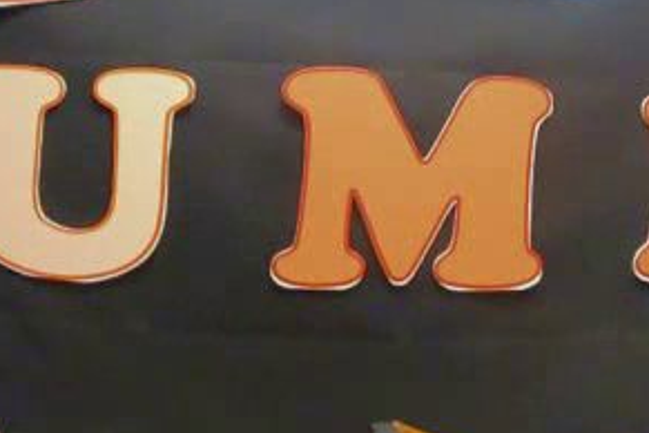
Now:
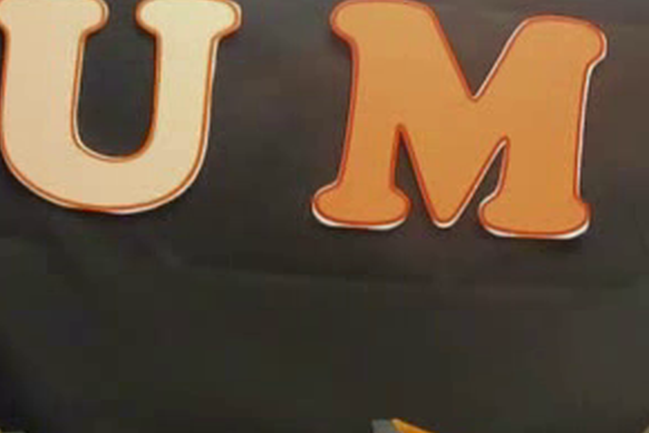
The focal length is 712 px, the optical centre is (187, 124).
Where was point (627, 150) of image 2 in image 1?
[578, 201]
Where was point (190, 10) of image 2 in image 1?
[146, 84]
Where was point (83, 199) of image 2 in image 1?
[48, 269]
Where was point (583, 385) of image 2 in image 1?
[540, 427]
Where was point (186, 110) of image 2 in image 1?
[145, 181]
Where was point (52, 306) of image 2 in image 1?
[21, 370]
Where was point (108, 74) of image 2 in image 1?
[67, 148]
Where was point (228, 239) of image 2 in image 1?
[190, 304]
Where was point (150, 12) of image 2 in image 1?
[107, 87]
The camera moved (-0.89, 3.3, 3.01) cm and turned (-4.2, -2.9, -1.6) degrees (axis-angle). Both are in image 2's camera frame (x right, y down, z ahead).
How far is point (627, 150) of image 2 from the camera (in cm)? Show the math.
Match in image 1: (578, 201)
Lens distortion: too large to triangulate
Depth ~ 82.0 cm
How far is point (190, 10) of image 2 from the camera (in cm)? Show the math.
Match in image 1: (146, 84)
Lens distortion: too large to triangulate
Depth ~ 90.5 cm
